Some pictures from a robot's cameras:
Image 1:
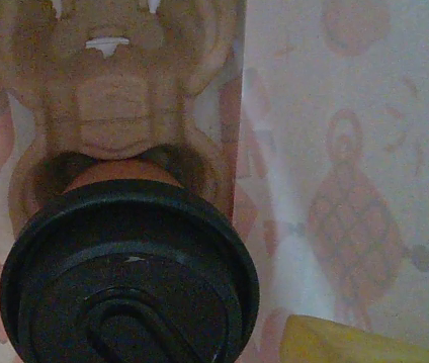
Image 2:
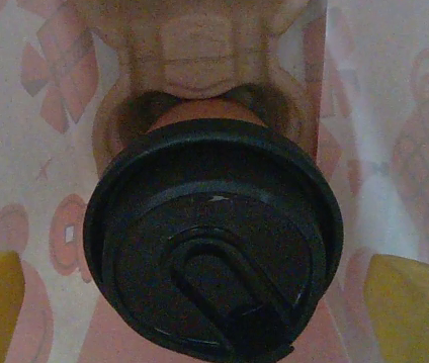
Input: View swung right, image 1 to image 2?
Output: no
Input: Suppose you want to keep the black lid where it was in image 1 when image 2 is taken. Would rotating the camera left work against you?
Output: yes
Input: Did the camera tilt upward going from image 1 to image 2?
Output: no
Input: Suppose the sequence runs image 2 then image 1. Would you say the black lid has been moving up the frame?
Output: no
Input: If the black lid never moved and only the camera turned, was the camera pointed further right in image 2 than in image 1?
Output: no
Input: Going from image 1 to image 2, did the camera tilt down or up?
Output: down
